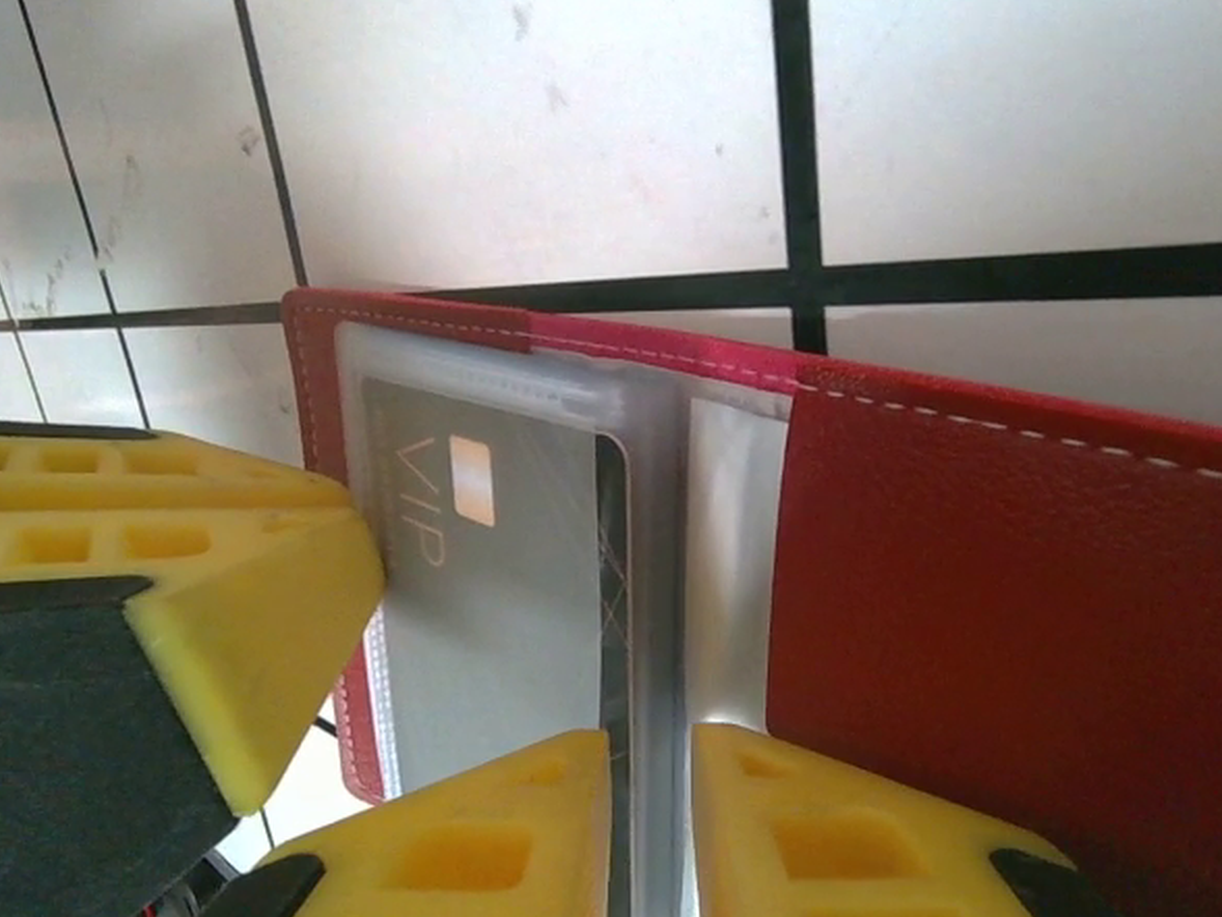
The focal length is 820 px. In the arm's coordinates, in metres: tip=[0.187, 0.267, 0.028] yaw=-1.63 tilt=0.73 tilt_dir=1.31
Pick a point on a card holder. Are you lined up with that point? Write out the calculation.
Card holder: pixel (1028, 594)
Going straight down, the gripper lands at: (677, 748)
Gap right in the picture ~ 0.035 m
Gap up in the picture ~ 0.029 m
Picture right, in the arm's axes = (cos(yaw), sin(yaw)) = (cos(-1.63), sin(-1.63)) = (-0.059, -0.998)
Picture up, in the arm's axes = (-sin(yaw), cos(yaw)) = (0.998, -0.059)
Move = gap right * picture right + gap up * picture up = 0.035 * (-0.059, -0.998) + 0.029 * (0.998, -0.059) = (0.027, -0.037) m
Goal = tip + move = (0.187, 0.267) + (0.027, -0.037) = (0.214, 0.230) m
Length of the move = sqrt(0.027**2 + (-0.037)**2) = 0.046 m
Lined up (within 0.02 m)? 0.046 >= 0.02, so no
